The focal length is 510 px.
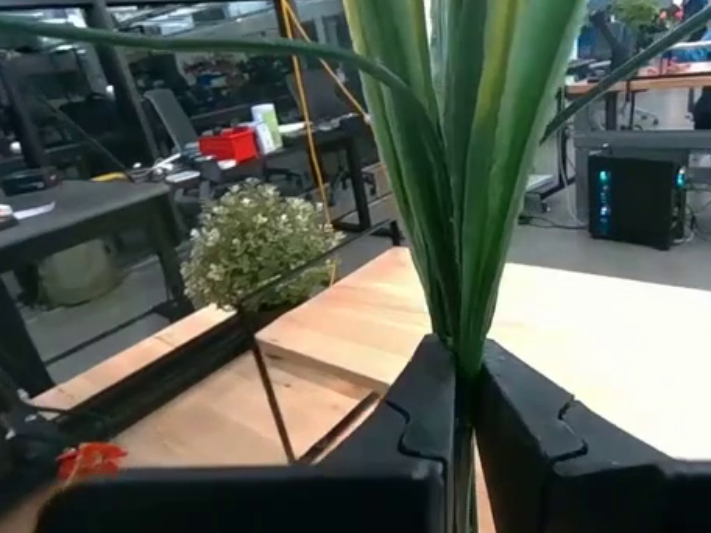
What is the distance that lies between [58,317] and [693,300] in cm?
335.7

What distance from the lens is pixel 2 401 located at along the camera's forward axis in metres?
0.52

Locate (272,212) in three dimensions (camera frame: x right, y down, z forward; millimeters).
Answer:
(-93, -62, 600)

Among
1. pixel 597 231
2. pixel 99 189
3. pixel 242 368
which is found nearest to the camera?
pixel 242 368

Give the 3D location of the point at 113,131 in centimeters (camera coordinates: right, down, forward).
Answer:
(-151.0, -85.0, 338.9)

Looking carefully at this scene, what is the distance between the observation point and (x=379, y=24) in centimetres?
8.6

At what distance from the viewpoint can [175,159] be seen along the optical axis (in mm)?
2513

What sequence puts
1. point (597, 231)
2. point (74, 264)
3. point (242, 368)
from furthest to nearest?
point (74, 264) → point (597, 231) → point (242, 368)

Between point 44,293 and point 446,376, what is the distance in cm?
372.9

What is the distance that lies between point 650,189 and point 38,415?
2663 millimetres

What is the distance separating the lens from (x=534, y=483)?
6.2 centimetres

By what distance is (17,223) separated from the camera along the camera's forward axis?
1.01 meters

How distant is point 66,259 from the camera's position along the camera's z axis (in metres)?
3.18

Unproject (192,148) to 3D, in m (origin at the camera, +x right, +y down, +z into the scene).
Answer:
(-0.796, -0.584, 2.627)

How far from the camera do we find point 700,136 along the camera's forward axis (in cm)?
234.6

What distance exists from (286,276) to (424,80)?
19.35 inches

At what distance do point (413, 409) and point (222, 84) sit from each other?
418.6cm

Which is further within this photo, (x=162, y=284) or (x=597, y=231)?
(x=162, y=284)

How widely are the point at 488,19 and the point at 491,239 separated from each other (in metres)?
0.04

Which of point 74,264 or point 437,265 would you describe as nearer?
point 437,265

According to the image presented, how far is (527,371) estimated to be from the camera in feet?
0.27

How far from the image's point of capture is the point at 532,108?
0.262 ft

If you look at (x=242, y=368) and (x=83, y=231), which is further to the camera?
(x=83, y=231)
